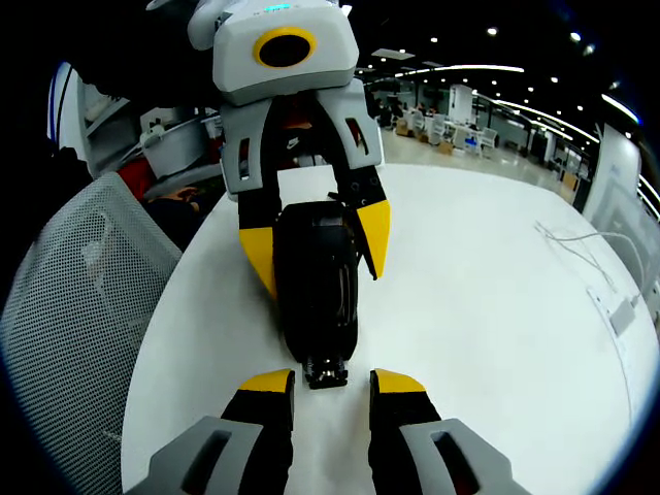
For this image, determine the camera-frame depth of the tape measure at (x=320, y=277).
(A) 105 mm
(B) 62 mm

(A) 105 mm

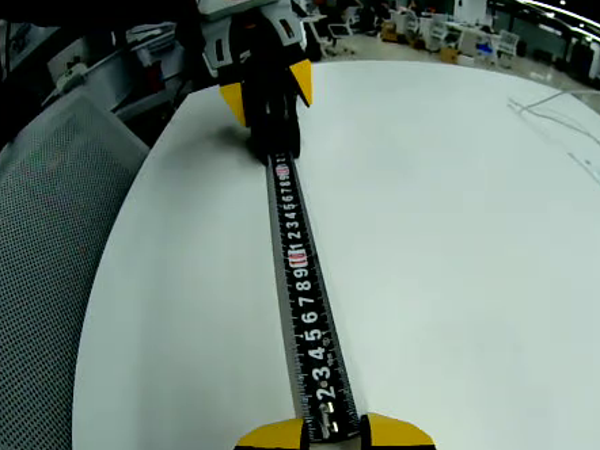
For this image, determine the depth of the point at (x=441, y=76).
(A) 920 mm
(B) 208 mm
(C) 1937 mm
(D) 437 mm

(D) 437 mm

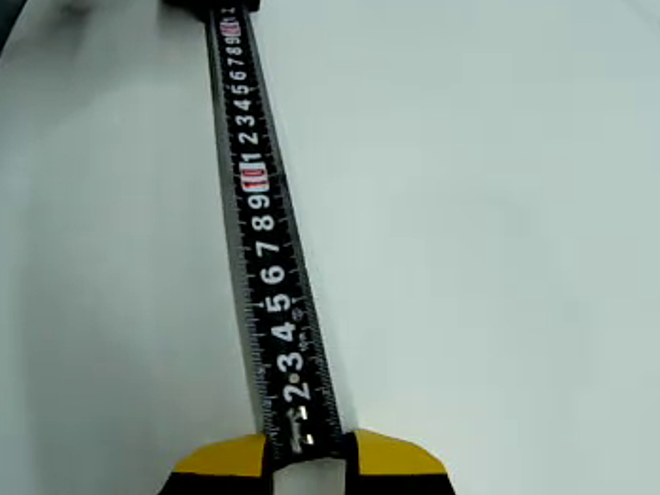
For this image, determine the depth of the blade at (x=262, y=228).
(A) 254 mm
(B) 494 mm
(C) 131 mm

(C) 131 mm

